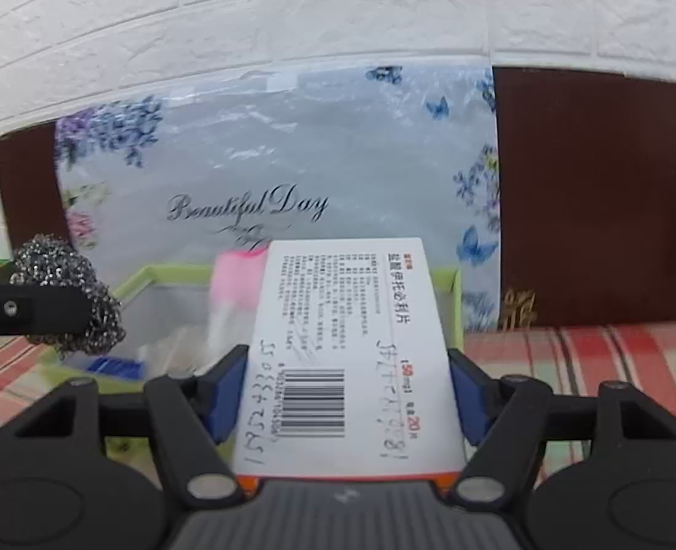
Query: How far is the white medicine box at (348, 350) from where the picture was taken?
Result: 132mm
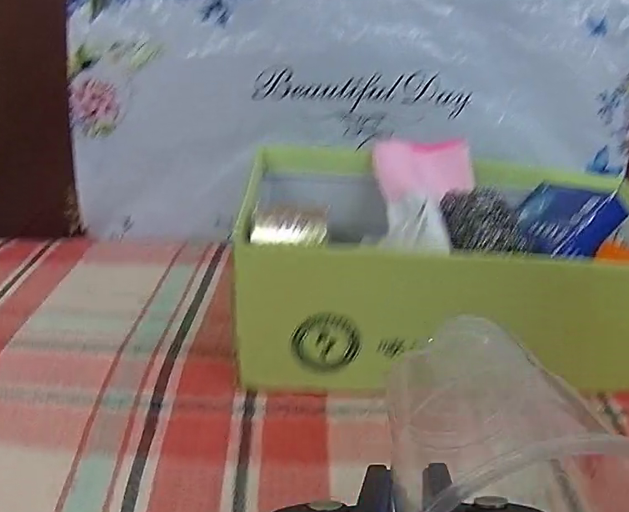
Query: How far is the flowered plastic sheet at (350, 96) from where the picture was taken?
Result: 486mm
